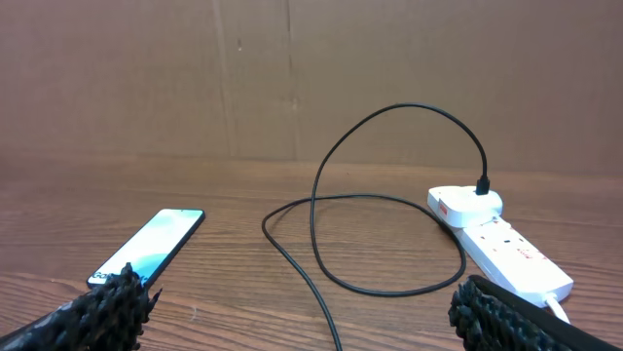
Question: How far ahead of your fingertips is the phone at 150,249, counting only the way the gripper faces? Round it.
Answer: 25 cm

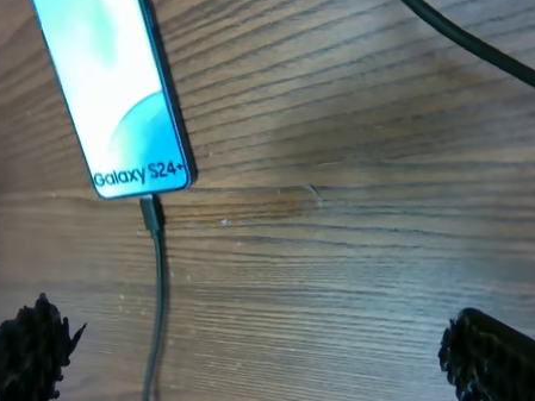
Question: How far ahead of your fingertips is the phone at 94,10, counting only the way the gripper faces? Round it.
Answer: 16 cm

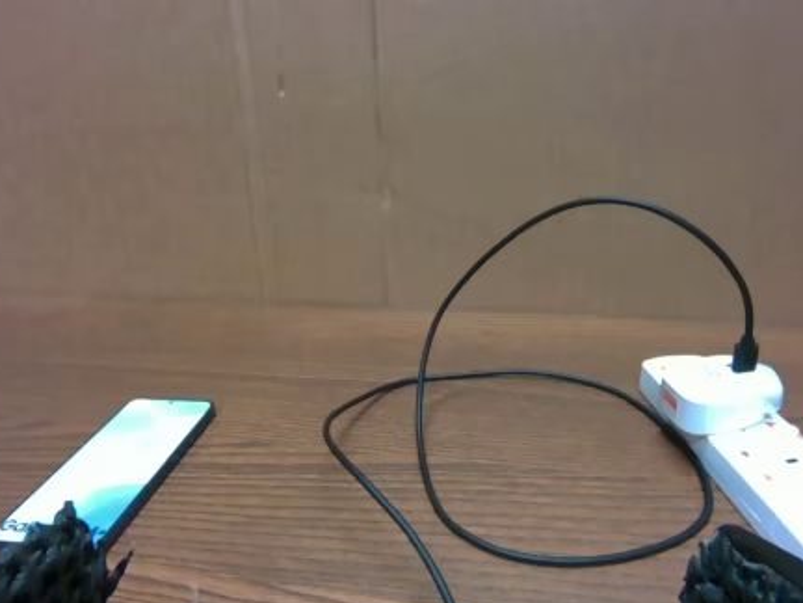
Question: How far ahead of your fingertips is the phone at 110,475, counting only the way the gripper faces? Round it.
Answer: 25 cm

